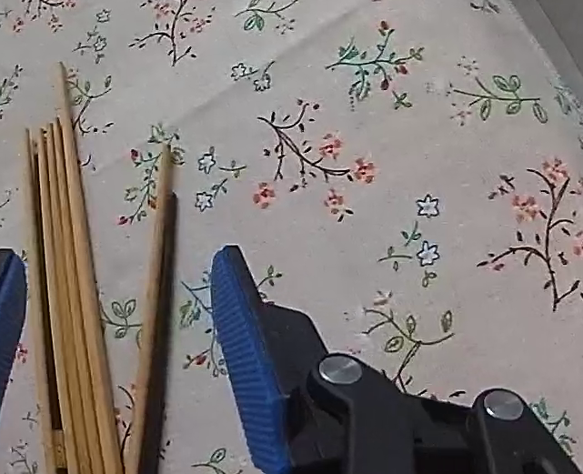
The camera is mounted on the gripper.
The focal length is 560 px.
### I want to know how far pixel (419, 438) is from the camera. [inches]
Somewhere near 3.2 inches.

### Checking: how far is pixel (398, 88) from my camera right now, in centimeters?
About 23.2 centimeters from the camera.

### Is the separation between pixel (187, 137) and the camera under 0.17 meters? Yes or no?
No.

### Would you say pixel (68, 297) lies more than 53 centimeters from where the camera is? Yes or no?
No.

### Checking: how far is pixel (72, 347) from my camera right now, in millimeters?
Maybe 261 millimeters.

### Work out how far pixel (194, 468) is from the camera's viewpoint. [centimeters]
That's 23.4 centimeters.

